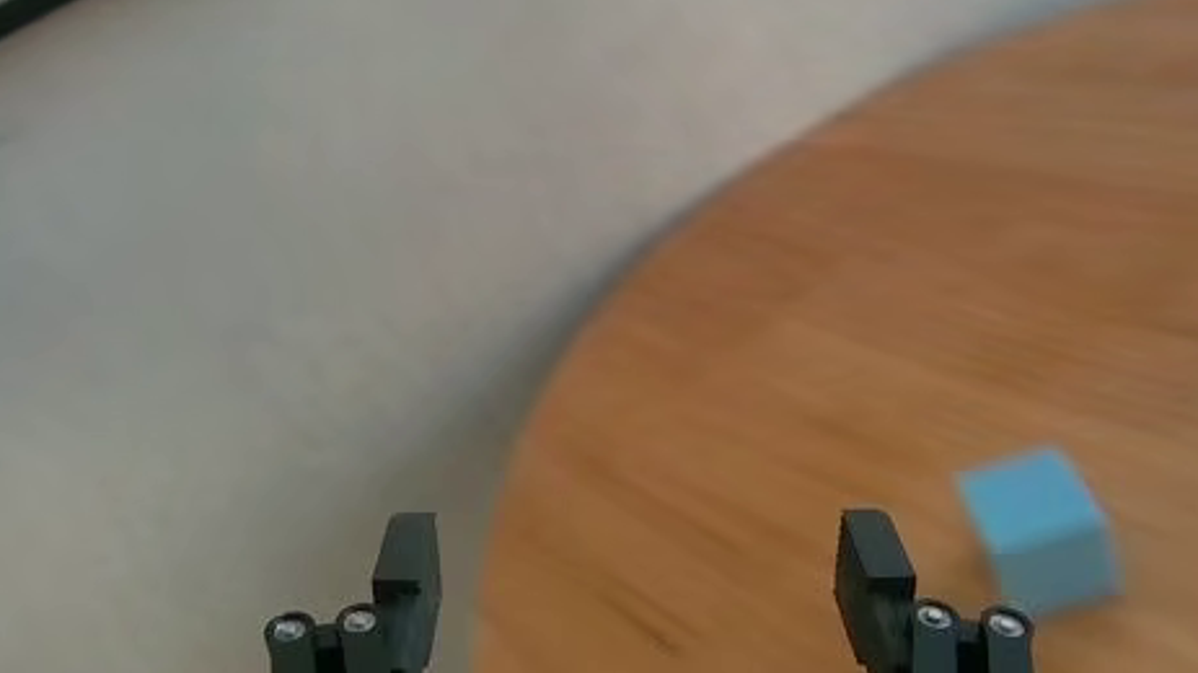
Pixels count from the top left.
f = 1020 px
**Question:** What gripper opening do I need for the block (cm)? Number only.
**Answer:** 3.1

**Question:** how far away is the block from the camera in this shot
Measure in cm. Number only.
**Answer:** 27.2

